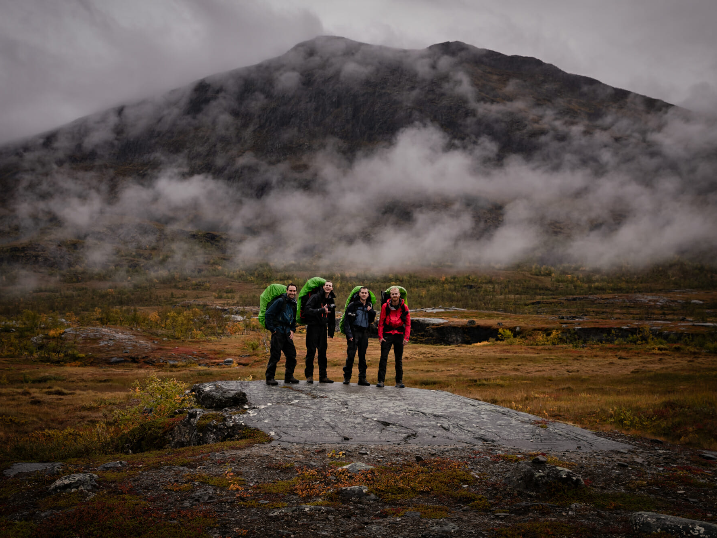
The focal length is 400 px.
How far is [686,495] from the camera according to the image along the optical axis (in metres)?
8.53

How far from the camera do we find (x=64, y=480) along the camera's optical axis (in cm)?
800

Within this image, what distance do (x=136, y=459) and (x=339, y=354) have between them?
59334 mm

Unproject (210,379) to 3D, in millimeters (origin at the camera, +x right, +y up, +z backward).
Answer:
(-15803, -11799, -42525)

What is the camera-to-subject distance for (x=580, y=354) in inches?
2580

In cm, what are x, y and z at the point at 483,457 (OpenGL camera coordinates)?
(328, -499, -1073)

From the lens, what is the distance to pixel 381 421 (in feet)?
45.7

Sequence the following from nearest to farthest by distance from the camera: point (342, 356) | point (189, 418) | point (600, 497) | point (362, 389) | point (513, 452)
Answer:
point (600, 497) → point (513, 452) → point (189, 418) → point (362, 389) → point (342, 356)

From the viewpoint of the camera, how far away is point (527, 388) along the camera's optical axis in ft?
111

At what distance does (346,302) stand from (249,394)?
18.4ft

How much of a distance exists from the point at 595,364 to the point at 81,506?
58.9 m

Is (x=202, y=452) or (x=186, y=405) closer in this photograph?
(x=202, y=452)

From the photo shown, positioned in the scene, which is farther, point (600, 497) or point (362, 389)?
point (362, 389)

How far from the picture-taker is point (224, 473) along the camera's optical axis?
365 inches

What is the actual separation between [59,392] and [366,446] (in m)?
43.6

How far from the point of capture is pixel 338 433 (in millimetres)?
12716

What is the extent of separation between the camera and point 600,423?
1979cm

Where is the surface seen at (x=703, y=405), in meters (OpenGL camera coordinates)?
(16.67, -6.66, -20.06)

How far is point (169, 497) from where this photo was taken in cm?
779

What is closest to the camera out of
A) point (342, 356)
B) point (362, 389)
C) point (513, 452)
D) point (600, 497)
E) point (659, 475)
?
point (600, 497)

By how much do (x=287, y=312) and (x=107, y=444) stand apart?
26.0 ft

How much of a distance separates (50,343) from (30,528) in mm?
88943
